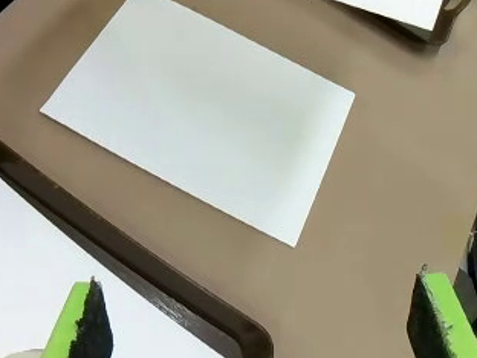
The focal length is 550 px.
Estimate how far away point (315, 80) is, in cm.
66.0
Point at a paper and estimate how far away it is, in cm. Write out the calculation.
Pixel: (179, 95)
Edge pixels: (88, 49), (324, 171)
Apparent span = √((324 − 88)² + (171 − 49)²) = 266 px
True span ≈ 29.8 cm
Distance = focal length × true span ÷ apparent span = 550 × 29.8 ÷ 266 = 61.6 cm
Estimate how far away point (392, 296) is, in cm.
55.8
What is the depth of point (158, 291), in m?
0.49
